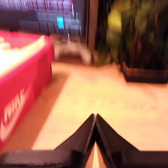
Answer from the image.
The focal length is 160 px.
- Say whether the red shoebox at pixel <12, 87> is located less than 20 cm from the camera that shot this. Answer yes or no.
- no
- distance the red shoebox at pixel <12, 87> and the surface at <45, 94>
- ~131 mm
